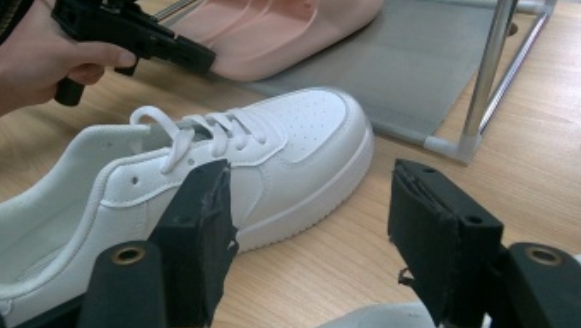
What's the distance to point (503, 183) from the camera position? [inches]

10.6

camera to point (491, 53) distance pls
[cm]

22.3

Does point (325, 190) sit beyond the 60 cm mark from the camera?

no

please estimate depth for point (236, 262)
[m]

0.251

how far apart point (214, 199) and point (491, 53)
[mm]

206

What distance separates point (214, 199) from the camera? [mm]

88

